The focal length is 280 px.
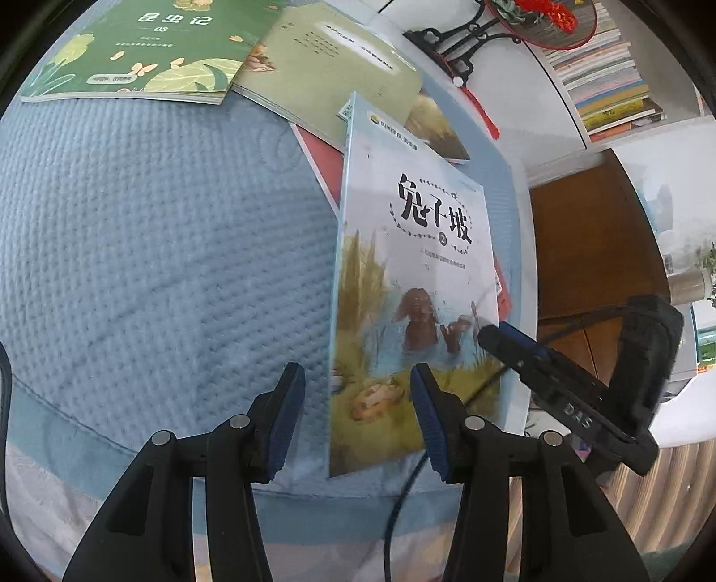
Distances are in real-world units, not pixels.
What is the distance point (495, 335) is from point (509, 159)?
0.42 meters

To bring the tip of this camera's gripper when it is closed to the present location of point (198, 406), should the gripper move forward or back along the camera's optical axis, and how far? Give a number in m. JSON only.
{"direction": "back", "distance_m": 0.034}

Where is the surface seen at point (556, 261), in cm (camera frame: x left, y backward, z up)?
(-37.5, -41.1, 7.0)

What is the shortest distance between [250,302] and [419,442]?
132 millimetres

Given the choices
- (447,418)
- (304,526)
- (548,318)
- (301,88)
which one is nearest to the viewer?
(447,418)

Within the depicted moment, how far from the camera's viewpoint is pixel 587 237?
363 millimetres

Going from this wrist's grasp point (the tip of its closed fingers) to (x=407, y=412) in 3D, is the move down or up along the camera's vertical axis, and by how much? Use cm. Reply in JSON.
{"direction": "down", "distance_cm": 3.2}

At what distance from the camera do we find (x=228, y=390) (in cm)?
10.6

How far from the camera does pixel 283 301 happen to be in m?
0.13

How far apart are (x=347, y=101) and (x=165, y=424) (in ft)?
0.72

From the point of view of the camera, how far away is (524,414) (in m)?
0.29

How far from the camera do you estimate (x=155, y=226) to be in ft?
0.31

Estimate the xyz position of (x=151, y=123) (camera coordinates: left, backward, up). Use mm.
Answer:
(108, -92, 93)

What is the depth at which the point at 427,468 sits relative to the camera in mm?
166

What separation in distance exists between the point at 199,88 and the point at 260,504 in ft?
0.74

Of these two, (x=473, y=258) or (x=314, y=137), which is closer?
(x=314, y=137)

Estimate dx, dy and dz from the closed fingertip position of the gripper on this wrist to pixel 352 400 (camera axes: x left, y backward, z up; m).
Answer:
(0.001, -0.003, -0.017)

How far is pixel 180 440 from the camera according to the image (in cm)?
6.3

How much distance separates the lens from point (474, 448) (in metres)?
0.06

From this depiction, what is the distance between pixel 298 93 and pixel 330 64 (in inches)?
2.23

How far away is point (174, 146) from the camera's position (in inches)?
3.97

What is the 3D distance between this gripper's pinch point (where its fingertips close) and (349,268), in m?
0.05

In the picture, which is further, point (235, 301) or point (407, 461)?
point (407, 461)

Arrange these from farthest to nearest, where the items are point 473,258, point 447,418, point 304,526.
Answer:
1. point 473,258
2. point 304,526
3. point 447,418

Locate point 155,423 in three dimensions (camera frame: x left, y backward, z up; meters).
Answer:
(0.084, -0.084, -0.052)

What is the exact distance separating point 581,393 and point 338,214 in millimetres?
175

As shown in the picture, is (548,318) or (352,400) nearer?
(352,400)
